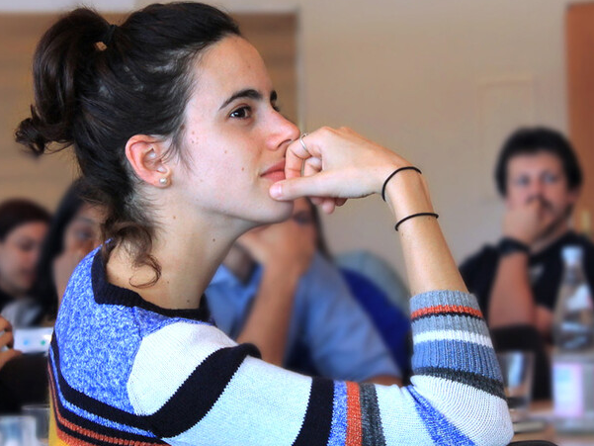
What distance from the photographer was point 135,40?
53.2 inches

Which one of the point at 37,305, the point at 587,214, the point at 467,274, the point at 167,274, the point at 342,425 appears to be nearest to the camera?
the point at 342,425

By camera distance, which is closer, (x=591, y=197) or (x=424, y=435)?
(x=424, y=435)

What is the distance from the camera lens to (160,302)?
4.22 ft

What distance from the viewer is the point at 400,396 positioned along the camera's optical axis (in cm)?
112

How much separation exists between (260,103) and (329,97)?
457 centimetres

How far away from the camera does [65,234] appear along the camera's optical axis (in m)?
3.38

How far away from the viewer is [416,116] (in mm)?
5765

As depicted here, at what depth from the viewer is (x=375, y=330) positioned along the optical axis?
8.93 feet

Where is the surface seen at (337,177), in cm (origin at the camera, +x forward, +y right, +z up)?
(128, 5, 6)

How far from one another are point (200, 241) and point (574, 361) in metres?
1.39

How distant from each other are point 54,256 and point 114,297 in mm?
2233

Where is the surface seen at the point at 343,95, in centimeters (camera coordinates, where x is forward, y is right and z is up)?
(585, 26, 72)

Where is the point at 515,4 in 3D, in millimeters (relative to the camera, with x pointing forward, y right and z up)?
(5658, 1196, 1196)

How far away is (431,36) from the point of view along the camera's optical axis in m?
5.76

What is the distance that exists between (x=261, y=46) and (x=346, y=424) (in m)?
3.49

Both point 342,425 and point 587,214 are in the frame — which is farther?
point 587,214

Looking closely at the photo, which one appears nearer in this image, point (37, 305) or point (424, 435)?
point (424, 435)

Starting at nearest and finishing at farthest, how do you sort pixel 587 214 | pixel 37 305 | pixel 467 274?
pixel 37 305 < pixel 467 274 < pixel 587 214

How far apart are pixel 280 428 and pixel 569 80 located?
4687mm

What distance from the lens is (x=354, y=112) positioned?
5.83m

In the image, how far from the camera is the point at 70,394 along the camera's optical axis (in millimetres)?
1180

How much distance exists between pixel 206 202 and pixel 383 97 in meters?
4.59
